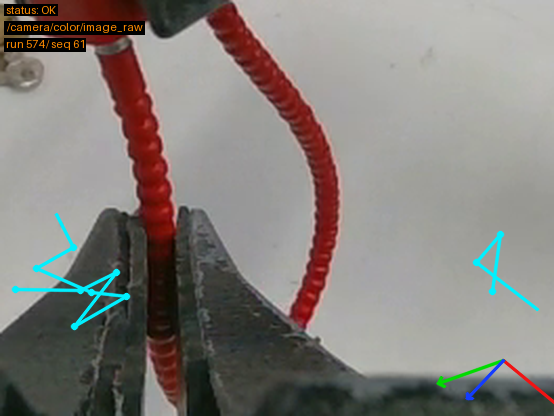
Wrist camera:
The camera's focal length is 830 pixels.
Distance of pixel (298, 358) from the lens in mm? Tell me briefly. Maybe 85 mm.
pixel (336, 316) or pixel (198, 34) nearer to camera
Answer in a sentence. Pixel (336, 316) is nearer.
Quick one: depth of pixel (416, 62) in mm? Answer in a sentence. I'd estimate 478 mm.
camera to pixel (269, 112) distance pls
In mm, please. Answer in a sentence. That's 436 mm.
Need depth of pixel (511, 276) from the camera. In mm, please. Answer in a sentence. It's about 408 mm away.
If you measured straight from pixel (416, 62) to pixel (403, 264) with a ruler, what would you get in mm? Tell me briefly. About 136 mm apart.
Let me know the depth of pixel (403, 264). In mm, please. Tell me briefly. Roughly 399 mm.
